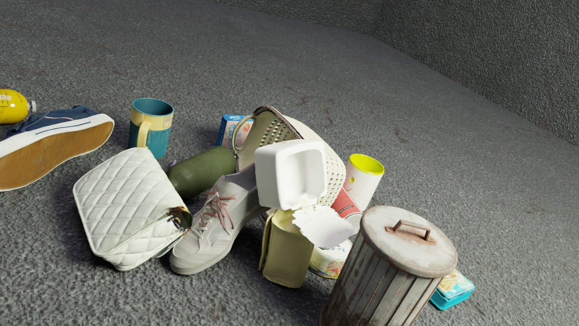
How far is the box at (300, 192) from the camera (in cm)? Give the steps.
Edge pixels: (284, 140), (322, 248)
Real size ≈ 17.5 cm
Size in pixels = √((322 − 284)² + (248 − 140)²) = 114 px
Focal length ≈ 420 px
Distance = focal length × real size ÷ size in pixels = 420 × 17.5 ÷ 114 = 64.5 cm
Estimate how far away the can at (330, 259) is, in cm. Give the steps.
Edge pixels: (309, 269), (351, 243)
Real size ≈ 8.9 cm
Size in pixels = √((351 − 309)² + (269 − 243)²) = 49 px
Distance = focal length × real size ÷ size in pixels = 420 × 8.9 ÷ 49 = 76.3 cm
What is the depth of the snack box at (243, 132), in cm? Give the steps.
Edge pixels: (241, 114), (231, 150)
Real size ≈ 8.9 cm
Size in pixels = √((241 − 231)² + (150 − 114)²) = 37 px
Distance = focal length × real size ÷ size in pixels = 420 × 8.9 ÷ 37 = 101.0 cm
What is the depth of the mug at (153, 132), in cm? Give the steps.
Edge pixels: (167, 102), (156, 158)
Real size ≈ 11.9 cm
Size in pixels = √((167 − 156)² + (158 − 102)²) = 57 px
Distance = focal length × real size ÷ size in pixels = 420 × 11.9 ÷ 57 = 87.7 cm
